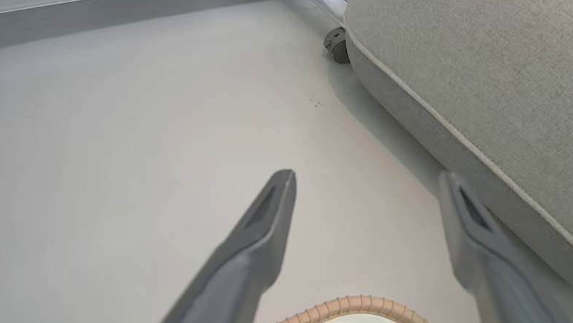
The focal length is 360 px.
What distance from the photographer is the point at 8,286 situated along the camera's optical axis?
0.35 meters

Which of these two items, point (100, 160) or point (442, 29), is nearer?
point (442, 29)

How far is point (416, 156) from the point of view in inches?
20.79

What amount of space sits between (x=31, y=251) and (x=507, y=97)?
0.49m

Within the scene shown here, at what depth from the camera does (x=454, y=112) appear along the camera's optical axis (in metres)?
0.39

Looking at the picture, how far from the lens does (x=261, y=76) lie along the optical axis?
569 mm

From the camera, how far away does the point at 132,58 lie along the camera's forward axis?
21.35 inches

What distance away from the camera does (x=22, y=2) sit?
472mm

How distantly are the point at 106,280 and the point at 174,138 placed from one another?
178mm

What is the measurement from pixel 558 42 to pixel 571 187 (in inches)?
5.75

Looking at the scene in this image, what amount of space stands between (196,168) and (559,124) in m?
0.40

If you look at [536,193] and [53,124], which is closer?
[536,193]

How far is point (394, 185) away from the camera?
487 mm

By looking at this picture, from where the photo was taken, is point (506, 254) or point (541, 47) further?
point (541, 47)

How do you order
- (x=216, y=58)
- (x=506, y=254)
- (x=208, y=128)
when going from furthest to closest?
(x=216, y=58) > (x=208, y=128) > (x=506, y=254)

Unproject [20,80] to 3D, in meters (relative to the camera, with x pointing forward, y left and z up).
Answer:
(0.488, 0.319, 0.099)

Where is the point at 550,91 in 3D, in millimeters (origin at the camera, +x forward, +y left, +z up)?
(298, -249, 68)

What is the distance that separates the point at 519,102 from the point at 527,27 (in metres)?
0.07

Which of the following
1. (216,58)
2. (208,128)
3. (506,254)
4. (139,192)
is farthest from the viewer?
(216,58)

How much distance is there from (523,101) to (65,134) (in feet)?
1.65

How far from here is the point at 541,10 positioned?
0.29 m

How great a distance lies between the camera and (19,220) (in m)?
0.39

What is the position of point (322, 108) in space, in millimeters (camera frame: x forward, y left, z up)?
(553, -56, 82)
